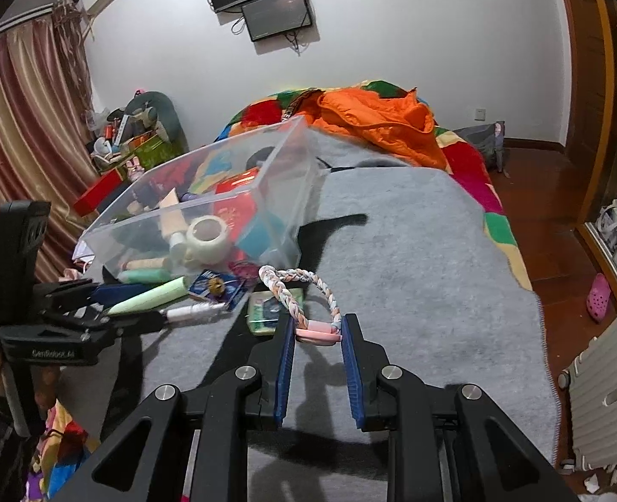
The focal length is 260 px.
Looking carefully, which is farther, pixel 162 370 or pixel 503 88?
pixel 503 88

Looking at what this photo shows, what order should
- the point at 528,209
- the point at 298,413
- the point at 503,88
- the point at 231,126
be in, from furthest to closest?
1. the point at 503,88
2. the point at 528,209
3. the point at 231,126
4. the point at 298,413

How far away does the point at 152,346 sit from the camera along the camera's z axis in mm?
173

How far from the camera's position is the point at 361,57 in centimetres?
133.0

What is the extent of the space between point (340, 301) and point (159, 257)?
16.9 centimetres

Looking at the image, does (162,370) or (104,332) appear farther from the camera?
(162,370)

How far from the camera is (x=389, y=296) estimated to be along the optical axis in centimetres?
16.0

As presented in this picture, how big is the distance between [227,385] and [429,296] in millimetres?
129

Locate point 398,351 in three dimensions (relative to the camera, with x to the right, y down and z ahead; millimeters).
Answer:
(50, 56, 133)

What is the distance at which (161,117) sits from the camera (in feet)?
5.14

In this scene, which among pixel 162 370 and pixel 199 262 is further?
pixel 199 262

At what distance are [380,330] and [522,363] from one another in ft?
0.30

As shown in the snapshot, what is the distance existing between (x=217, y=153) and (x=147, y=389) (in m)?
0.27

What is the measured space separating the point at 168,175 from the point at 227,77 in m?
1.63

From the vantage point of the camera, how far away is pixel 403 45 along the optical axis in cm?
121.4

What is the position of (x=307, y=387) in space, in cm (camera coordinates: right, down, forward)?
(-0.1, 7.4, 13.1)

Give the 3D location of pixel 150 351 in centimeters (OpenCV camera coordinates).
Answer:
(-12.4, 7.7, 16.9)

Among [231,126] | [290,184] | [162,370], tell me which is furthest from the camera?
[231,126]

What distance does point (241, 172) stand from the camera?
1.046 feet

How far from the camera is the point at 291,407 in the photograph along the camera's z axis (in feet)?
0.41

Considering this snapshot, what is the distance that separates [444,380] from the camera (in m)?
0.11

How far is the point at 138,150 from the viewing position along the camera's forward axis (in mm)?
1439

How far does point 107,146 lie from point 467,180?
234.4 centimetres
